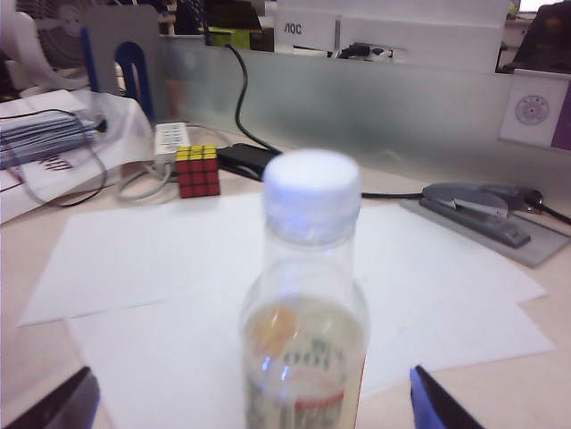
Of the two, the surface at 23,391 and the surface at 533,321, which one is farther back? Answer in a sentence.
From the camera's viewpoint, the farther of the surface at 23,391 and the surface at 533,321 is the surface at 533,321.
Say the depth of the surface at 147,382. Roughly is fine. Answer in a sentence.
In camera coordinates, the surface at 147,382 has a depth of 12 inches.
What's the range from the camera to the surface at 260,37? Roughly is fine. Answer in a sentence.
The surface at 260,37 sits 41 inches from the camera.
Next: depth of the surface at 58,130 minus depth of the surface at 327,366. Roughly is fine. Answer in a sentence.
Behind the surface at 327,366, at a greater camera distance, sits the surface at 58,130, by 18 inches.
